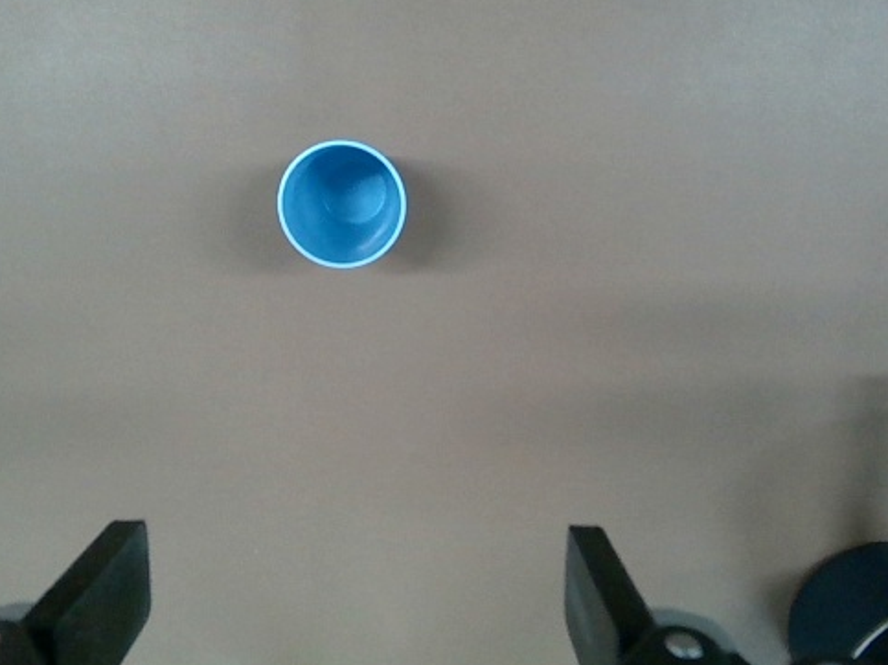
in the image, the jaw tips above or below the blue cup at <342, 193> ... Below.
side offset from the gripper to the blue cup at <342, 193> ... 37mm left.
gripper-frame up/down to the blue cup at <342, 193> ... 84mm up.
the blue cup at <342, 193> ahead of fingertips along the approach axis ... 386mm.
